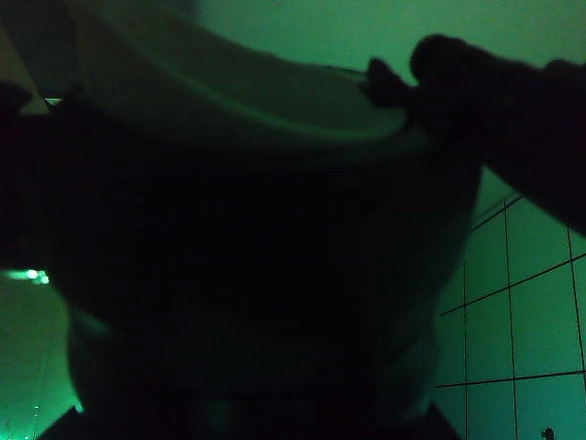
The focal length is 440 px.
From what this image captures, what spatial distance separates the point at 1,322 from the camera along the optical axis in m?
0.604

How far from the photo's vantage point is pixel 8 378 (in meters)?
0.648

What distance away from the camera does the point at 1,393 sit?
63.3 cm

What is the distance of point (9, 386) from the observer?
655 millimetres
